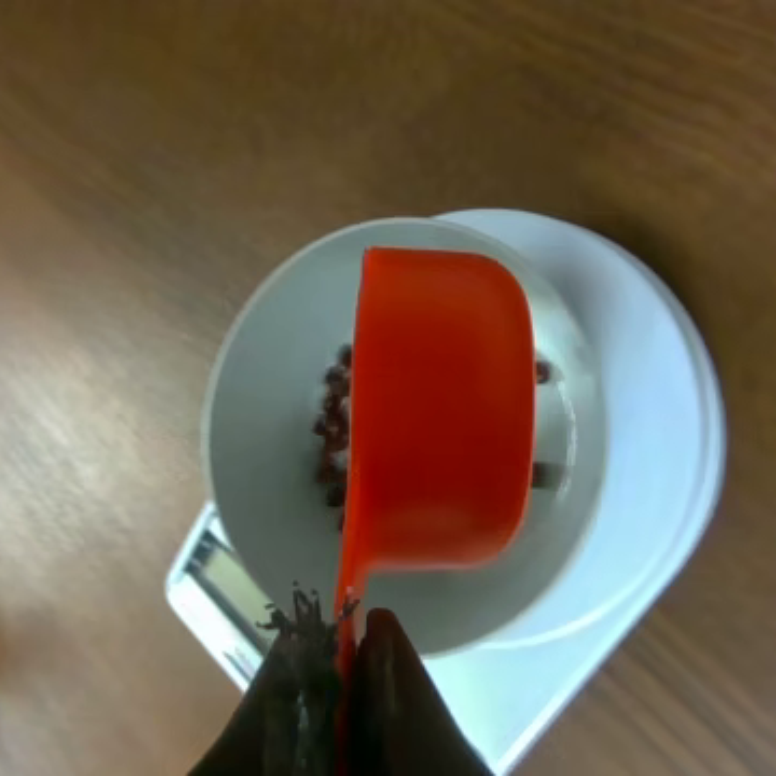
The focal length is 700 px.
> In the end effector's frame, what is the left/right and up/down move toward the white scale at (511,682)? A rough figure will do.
0.05 m to the right and 0.11 m down should do it.
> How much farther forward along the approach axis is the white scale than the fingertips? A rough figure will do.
0.10 m from the fingertips.
